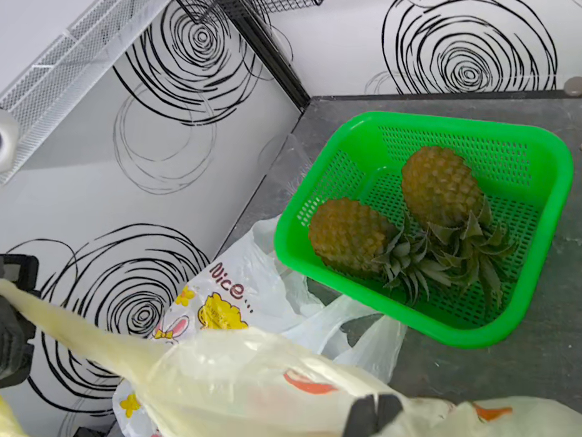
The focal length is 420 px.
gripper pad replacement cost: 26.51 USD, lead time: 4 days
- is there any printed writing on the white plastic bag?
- Yes, it says "Nice..."
- what depth is the spot at pixel column 139, row 131 at
(in millimeters)
- Approx. 808 millimetres
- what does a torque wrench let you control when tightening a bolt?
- The amount of torque applied
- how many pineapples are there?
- There are two pineapples.
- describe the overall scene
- A bright green plastic basket holding pineapples sits on a dark grey surface in a corner. Plastic bags, one white with a cartoon print and one pale yellow, are in front of it. The white walls behind have black scribbled circle patterns, and there's a white mesh rack at the upper left.
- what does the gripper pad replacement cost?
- 26.51 USD
